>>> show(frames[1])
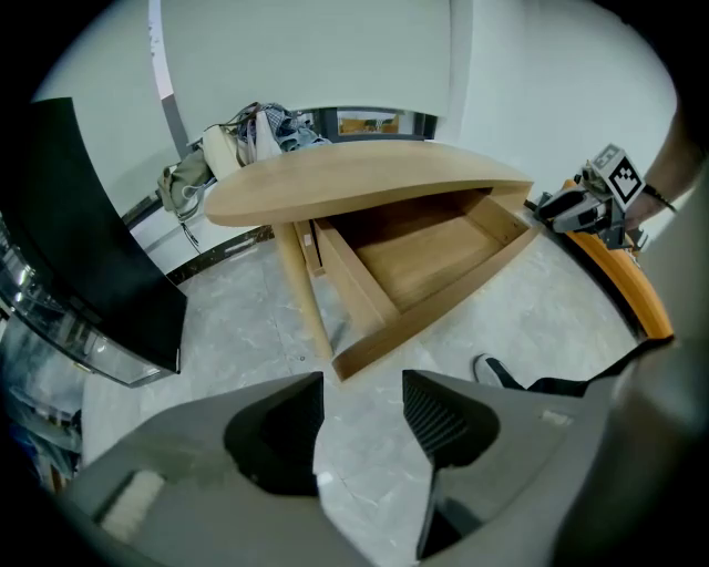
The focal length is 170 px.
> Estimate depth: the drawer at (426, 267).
22.9 centimeters
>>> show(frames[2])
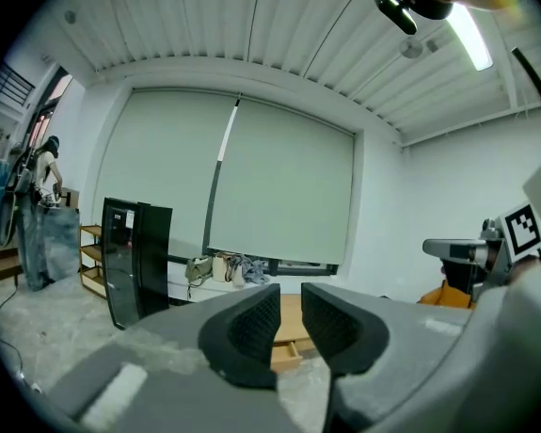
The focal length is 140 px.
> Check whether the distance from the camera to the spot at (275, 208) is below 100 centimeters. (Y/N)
N
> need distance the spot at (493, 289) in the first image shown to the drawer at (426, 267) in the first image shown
62.5 centimeters
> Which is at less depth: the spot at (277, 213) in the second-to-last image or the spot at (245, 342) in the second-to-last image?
The spot at (277, 213) in the second-to-last image
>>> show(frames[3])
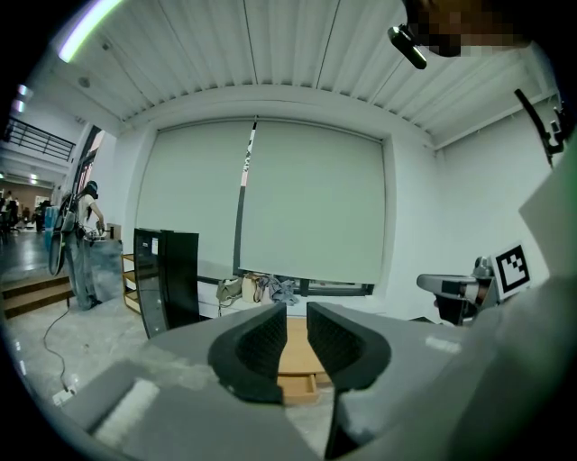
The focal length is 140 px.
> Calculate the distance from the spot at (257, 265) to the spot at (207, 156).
145.2 centimeters
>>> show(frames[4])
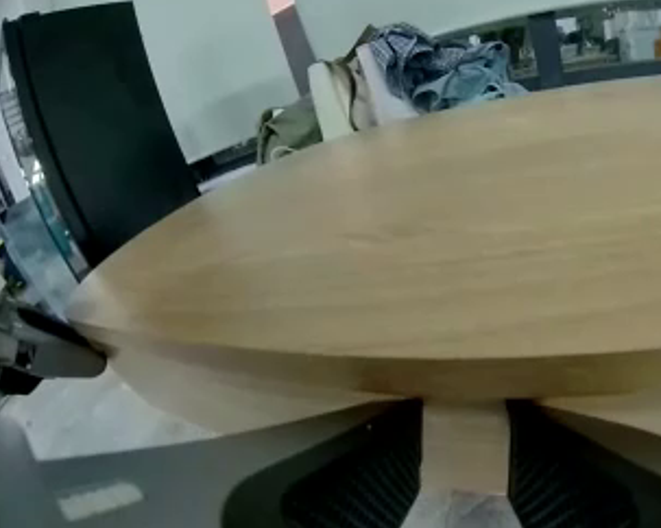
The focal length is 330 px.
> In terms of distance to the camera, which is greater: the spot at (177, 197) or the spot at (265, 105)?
The spot at (265, 105)
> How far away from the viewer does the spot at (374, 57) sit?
66.4 centimeters
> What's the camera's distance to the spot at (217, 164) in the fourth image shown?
170.3 centimeters
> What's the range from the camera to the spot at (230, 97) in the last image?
130.5 centimeters
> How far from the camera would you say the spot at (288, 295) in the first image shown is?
63.6 centimeters
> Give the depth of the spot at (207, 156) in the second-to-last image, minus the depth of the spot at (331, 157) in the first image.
109.7 centimeters
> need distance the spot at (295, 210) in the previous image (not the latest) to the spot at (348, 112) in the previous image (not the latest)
131.0 centimeters
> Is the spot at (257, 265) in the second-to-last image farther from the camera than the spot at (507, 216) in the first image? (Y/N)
Y
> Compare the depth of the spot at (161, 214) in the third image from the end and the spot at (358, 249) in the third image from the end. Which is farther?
The spot at (358, 249) in the third image from the end
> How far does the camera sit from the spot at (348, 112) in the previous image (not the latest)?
117.2 centimeters
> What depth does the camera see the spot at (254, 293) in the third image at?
124.9 centimeters
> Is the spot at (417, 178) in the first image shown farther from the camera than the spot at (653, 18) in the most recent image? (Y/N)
N
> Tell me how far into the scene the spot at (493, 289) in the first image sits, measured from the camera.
61.6 centimeters
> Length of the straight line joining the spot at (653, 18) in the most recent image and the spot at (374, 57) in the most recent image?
98.2 centimeters
